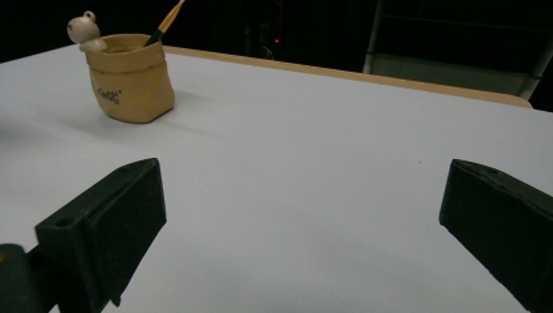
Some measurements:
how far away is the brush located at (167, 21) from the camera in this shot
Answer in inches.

Estimated at 11.1 in.

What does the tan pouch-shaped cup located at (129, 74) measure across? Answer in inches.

I'd put it at 3.0 in.

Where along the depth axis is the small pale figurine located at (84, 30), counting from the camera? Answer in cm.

Approximately 26.7 cm.

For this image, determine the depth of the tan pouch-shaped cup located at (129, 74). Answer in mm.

I'd say 275 mm.

